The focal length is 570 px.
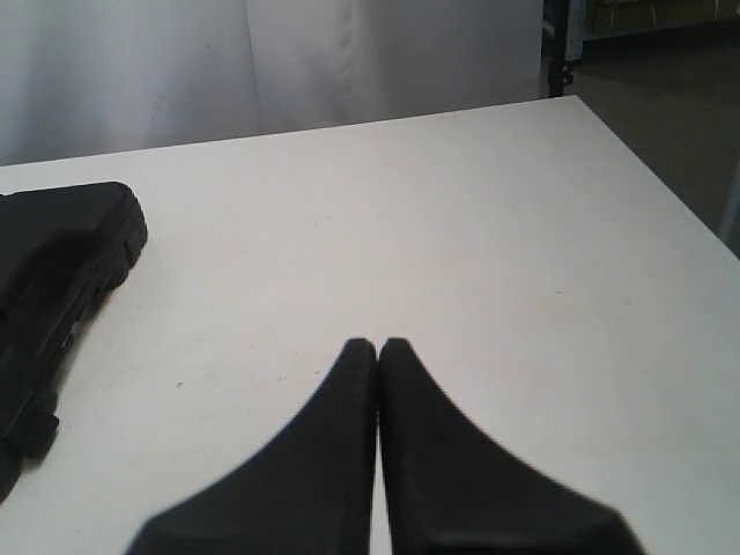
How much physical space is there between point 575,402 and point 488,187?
24.8 centimetres

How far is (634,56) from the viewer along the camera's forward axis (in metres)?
2.601

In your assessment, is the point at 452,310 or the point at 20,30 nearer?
the point at 452,310

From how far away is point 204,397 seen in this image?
35.4 cm

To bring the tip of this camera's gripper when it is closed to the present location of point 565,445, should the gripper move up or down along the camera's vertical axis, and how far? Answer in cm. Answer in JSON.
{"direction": "down", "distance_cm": 6.6}

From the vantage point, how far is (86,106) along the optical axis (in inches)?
30.24

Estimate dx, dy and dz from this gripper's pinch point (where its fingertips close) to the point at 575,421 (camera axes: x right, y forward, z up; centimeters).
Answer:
(11.0, 19.0, -5.7)

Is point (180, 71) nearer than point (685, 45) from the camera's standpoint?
Yes

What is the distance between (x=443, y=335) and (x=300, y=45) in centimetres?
50.7

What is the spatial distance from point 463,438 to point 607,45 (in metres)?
2.987

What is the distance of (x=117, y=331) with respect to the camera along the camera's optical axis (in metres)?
0.414

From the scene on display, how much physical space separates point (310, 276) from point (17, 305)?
199mm

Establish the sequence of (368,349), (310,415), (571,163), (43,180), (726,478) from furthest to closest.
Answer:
1. (43,180)
2. (571,163)
3. (726,478)
4. (368,349)
5. (310,415)

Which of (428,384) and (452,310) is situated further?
(452,310)

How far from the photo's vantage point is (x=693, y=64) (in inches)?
96.42

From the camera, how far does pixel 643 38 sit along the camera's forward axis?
8.736 ft

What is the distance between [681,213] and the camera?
0.457 m

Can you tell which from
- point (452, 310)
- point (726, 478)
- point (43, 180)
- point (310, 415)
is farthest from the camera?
point (43, 180)

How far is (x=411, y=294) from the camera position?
0.412 meters

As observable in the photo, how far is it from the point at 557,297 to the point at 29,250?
37.7 cm

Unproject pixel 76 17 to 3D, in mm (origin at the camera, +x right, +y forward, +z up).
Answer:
(-359, 708, 291)

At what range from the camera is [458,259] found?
0.440 metres

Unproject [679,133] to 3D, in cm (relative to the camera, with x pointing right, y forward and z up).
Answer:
(105.8, 196.0, 41.2)

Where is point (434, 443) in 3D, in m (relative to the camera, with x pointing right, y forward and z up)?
(0.009, 0.076, -0.025)

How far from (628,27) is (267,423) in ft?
9.063

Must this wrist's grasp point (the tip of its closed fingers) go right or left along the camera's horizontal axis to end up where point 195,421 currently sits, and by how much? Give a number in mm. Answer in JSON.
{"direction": "left", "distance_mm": 104}

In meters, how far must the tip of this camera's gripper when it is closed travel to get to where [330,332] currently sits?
0.271
